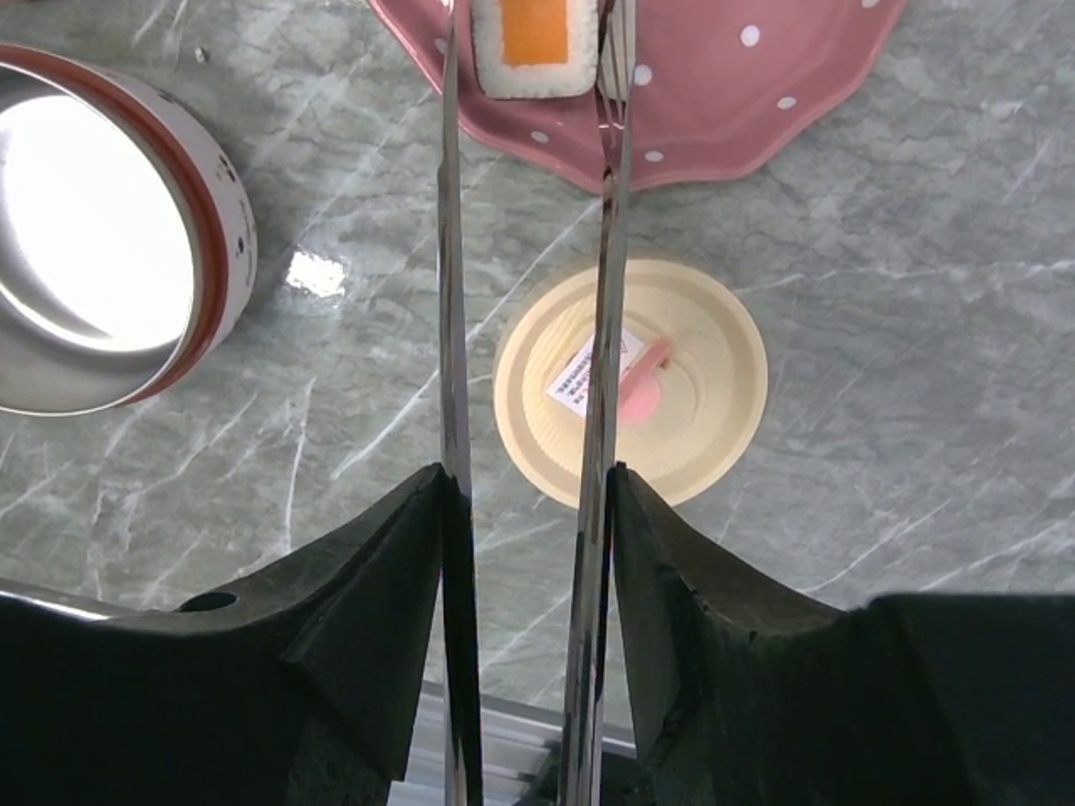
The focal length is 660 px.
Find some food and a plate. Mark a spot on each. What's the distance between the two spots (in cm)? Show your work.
Food: at (534, 46), depth ≈ 21.3 cm
Plate: at (733, 74), depth ≈ 24.0 cm
Difference in the image plane ≈ 7.2 cm
Depth difference = 24.0 - 21.3 = 2.7 cm
Distance = √(difference in the image plane² + depth difference²) = √(7.2² + 2.7²) = 7.7 cm
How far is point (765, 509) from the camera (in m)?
0.33
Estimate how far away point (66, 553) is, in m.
0.31
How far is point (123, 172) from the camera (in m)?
0.24
